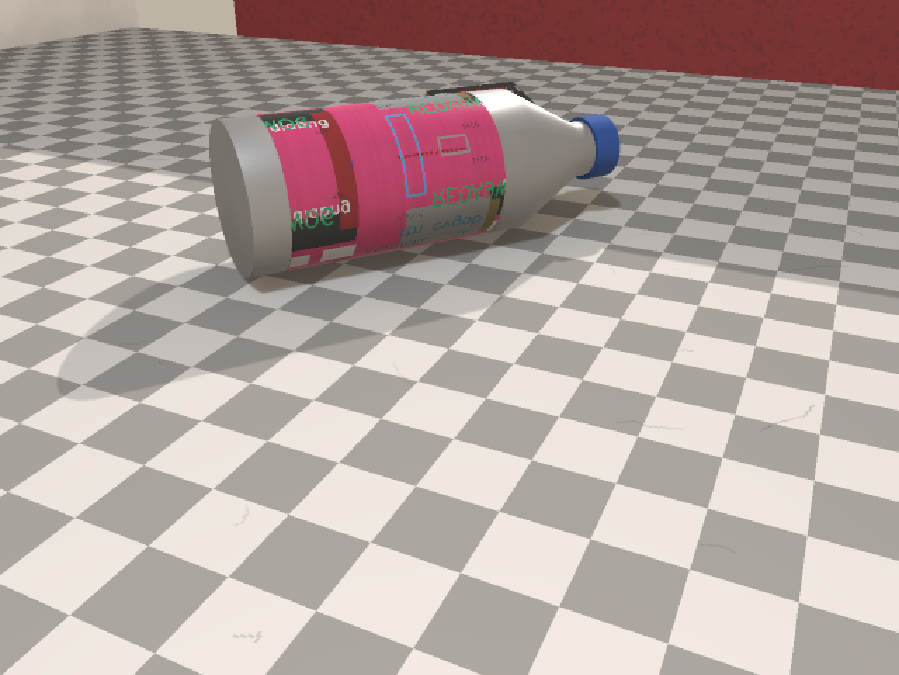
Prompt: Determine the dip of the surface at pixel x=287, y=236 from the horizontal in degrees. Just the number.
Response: 77

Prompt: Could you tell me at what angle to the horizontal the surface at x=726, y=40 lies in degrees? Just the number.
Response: 90

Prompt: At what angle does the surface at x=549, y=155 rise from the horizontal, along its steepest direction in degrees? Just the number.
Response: 75

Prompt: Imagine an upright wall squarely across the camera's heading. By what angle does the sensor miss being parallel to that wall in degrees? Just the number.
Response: 28

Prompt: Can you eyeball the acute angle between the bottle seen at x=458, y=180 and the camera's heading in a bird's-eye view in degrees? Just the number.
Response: 62

